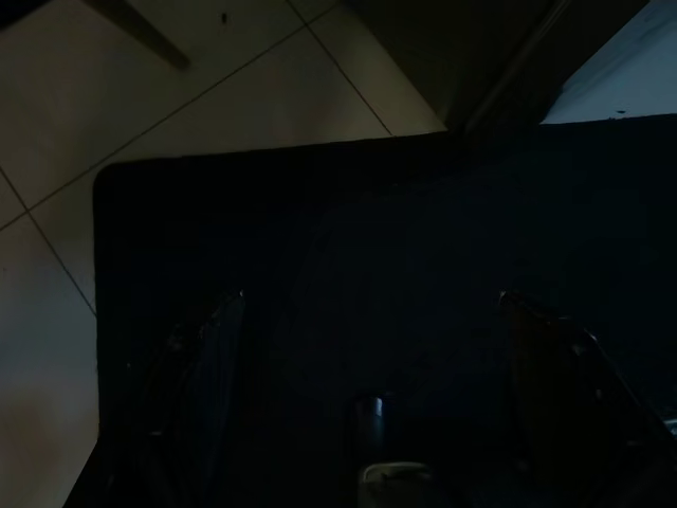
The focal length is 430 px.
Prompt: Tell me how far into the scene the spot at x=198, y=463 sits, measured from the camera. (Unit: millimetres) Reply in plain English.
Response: Its depth is about 75 millimeters.

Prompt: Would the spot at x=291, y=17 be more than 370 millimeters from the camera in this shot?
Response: yep

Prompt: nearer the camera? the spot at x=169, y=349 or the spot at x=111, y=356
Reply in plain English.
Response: The spot at x=169, y=349 sits closer.

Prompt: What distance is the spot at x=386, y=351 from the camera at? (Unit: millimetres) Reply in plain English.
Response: The spot at x=386, y=351 sits about 631 millimeters away.

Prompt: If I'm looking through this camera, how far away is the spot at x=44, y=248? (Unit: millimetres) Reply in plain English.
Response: 630 millimeters from the camera.

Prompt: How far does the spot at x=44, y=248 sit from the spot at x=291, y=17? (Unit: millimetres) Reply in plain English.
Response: That's roughly 538 millimeters.

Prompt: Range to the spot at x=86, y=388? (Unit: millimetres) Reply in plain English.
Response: It's about 606 millimeters away.

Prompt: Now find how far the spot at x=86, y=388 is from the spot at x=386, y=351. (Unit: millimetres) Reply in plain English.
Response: I'd say 445 millimeters.

